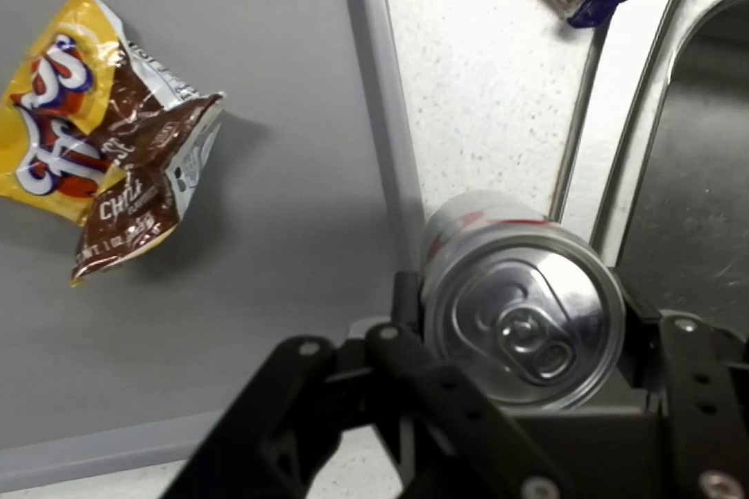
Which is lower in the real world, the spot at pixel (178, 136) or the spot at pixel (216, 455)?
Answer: The spot at pixel (178, 136)
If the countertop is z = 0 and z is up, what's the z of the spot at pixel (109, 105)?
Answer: 2.6 cm
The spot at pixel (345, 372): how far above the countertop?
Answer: 18.4 cm
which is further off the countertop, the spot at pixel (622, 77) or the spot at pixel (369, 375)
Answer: The spot at pixel (369, 375)
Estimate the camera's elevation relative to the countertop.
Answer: 28.8 cm
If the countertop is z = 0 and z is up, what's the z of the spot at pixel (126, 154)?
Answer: 5.2 cm
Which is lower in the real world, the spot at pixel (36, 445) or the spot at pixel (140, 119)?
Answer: The spot at pixel (36, 445)
